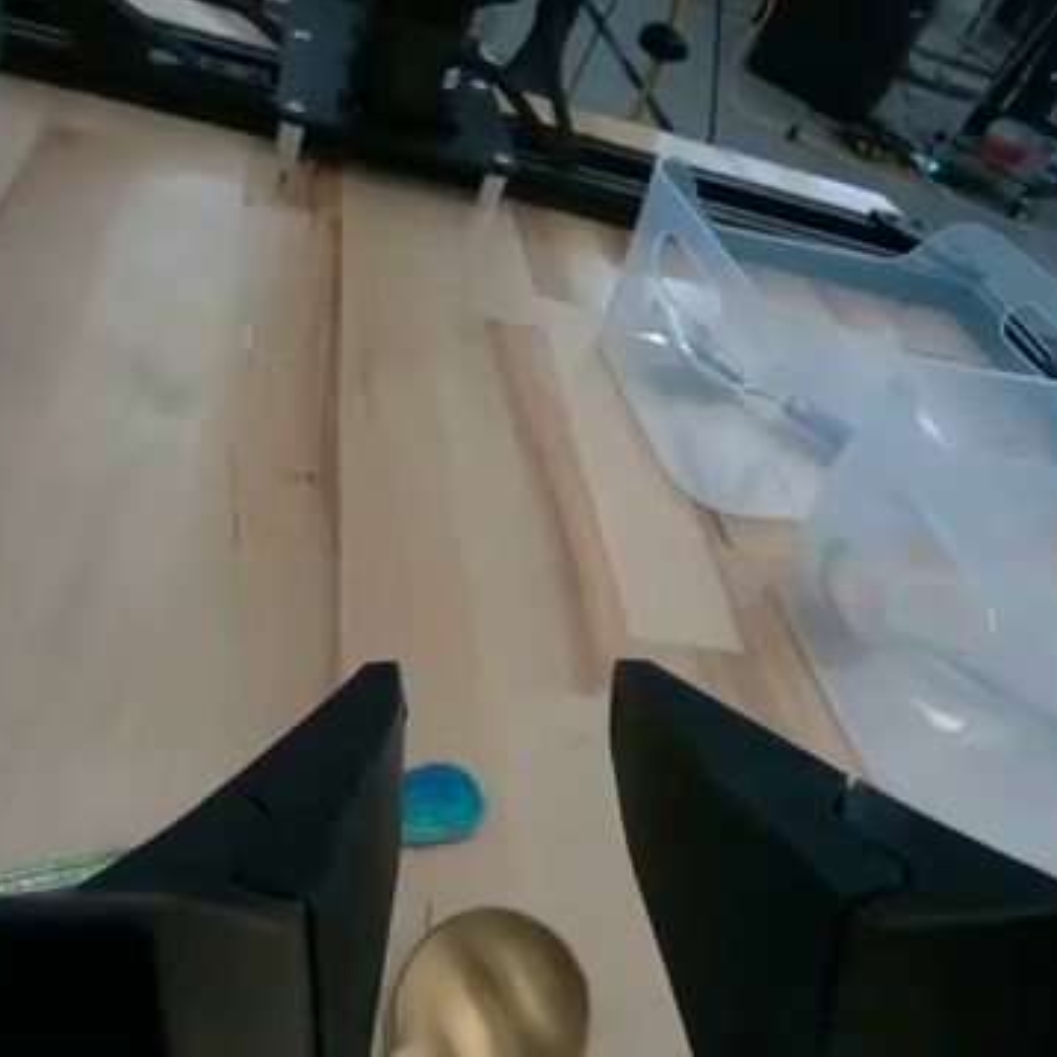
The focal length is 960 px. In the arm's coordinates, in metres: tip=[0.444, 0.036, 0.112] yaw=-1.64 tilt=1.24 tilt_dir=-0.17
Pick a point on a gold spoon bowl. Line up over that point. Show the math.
Gold spoon bowl: pixel (482, 984)
Where the gripper would land: below the picture
Error right in the picture ≈ 0.031 m
Error up in the picture ≈ 0.017 m
Picture right, in the arm's axes = (cos(yaw), sin(yaw)) = (cos(-1.64), sin(-1.64)) = (-0.069, -0.998)
Picture up, in the arm's axes = (-sin(yaw), cos(yaw)) = (0.998, -0.069)
Move = error right × picture right + error up × picture up = 0.031 × (-0.069, -0.998) + 0.017 × (0.998, -0.069) = (0.015, -0.032) m
New position = tip + move = (0.444, 0.036) + (0.015, -0.032) = (0.459, 0.004) m
Length of the move = √(0.015² + (-0.032)²) = 0.035 m
Lined up before moving (within 0.02 m)? 0.035 ≥ 0.02, so no
